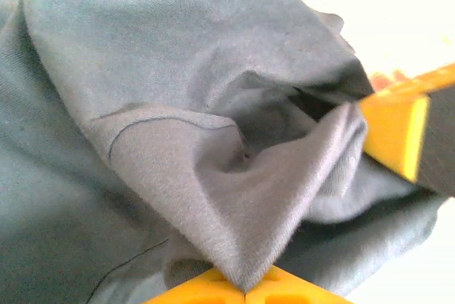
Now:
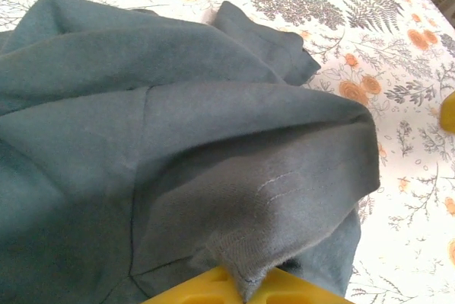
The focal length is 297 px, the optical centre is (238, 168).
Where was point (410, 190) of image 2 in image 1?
hidden
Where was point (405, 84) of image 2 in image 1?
hidden
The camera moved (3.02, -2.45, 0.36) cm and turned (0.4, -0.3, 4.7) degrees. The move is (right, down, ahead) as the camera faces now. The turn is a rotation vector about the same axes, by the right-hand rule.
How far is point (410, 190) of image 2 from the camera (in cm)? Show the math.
In image 1: hidden, so can't triangulate
Depth by eye ≈ 30.8 cm
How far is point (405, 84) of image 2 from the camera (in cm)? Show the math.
In image 1: hidden, so can't triangulate
Depth by eye ≈ 38.7 cm
